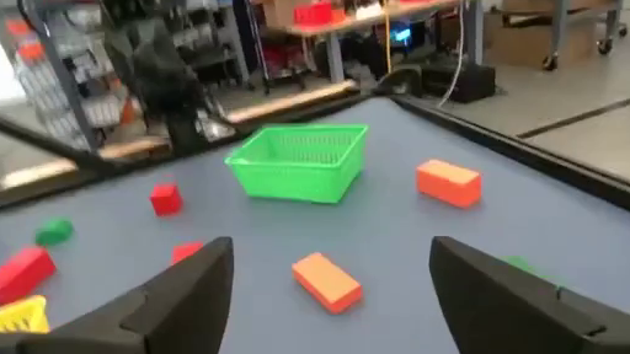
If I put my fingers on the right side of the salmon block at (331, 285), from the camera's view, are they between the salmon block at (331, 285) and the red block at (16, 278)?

no

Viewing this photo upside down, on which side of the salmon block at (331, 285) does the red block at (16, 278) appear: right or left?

right

